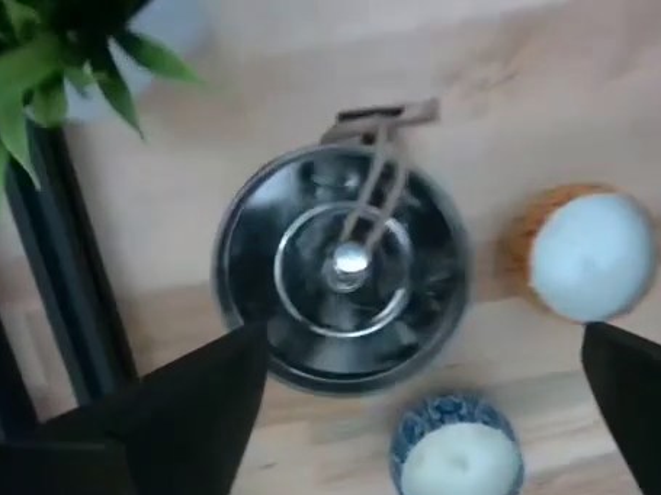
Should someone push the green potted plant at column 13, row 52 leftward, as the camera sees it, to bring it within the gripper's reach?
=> No.
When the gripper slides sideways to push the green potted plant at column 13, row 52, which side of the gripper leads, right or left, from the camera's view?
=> Left.
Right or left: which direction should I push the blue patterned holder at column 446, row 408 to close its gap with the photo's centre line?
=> Left.
